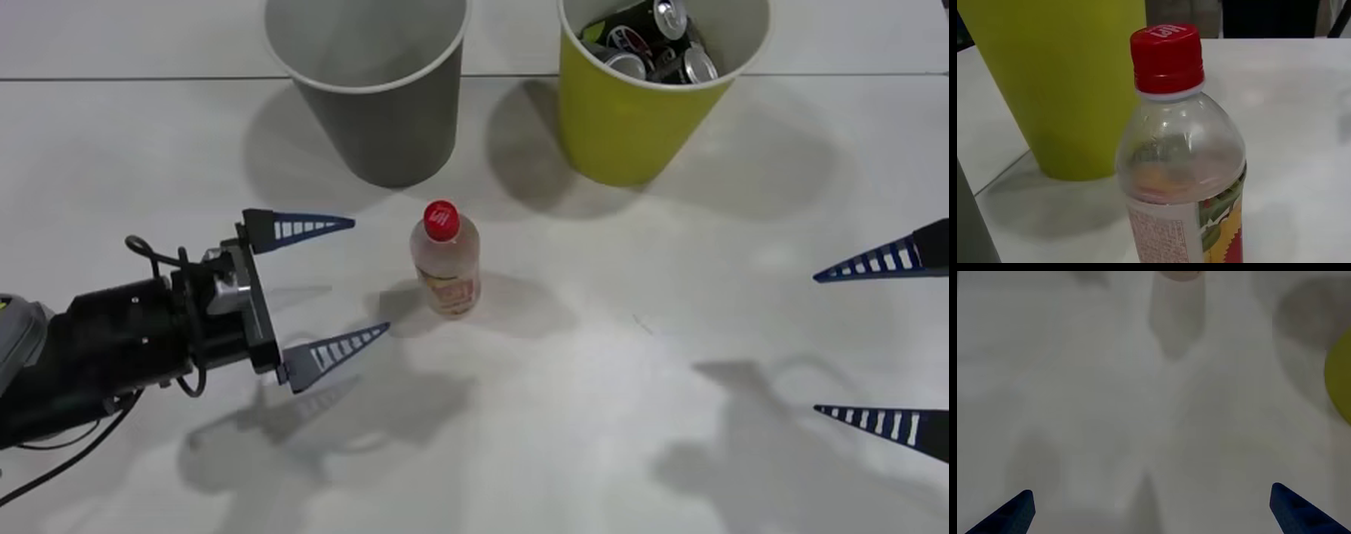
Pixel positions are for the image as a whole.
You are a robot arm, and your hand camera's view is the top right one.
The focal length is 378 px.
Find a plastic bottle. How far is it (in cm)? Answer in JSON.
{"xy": [1187, 201], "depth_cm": 17.4}
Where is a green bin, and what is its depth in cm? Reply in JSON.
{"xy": [1062, 57], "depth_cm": 35.5}
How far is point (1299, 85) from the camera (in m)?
0.610
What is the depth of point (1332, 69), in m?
0.646
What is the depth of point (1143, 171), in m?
0.174
